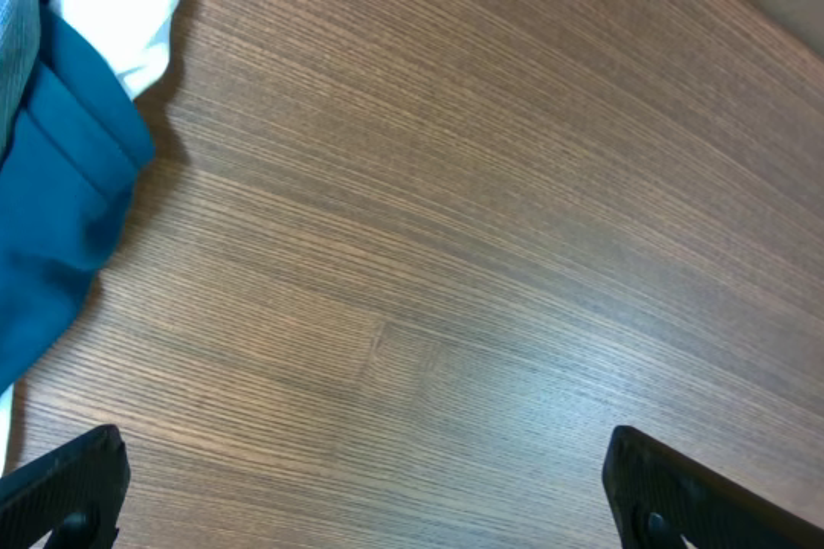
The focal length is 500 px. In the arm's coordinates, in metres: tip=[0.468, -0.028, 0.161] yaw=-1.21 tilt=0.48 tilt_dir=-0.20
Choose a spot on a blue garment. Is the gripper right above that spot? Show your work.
Blue garment: pixel (58, 199)
Spot straight below the gripper: (279, 321)
Error right in the image ≈ -0.090 m
Error up in the image ≈ 0.057 m
Image right, in the arm's axes = (cos(yaw), sin(yaw)) = (cos(-1.21), sin(-1.21)) = (0.353, -0.936)
Image up, in the arm's axes = (-sin(yaw), cos(yaw)) = (0.936, 0.353)
Move = error right · image right + error up · image up = -0.090 · (0.353, -0.936) + 0.057 · (0.936, 0.353) = (0.022, 0.104) m
Target = tip + move = (0.468, -0.028) + (0.022, 0.104) = (0.490, 0.076) m
Distance to move = √(0.022² + 0.104²) = 0.106 m
Lined up (within 0.02 m)? 0.106 ≥ 0.02, so no
